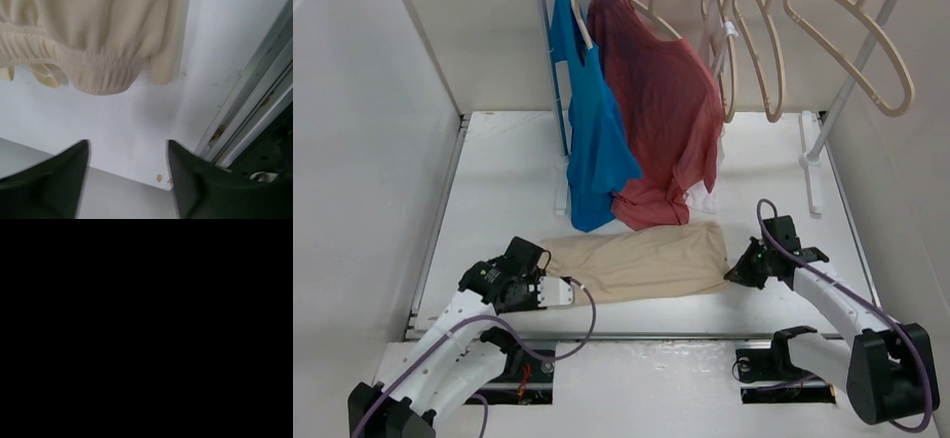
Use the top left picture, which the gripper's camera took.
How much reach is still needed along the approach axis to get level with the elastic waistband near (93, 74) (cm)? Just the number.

1.5

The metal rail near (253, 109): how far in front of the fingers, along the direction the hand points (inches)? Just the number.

1.1

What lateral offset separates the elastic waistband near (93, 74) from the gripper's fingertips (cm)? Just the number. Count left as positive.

1.9

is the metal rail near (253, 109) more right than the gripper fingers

yes

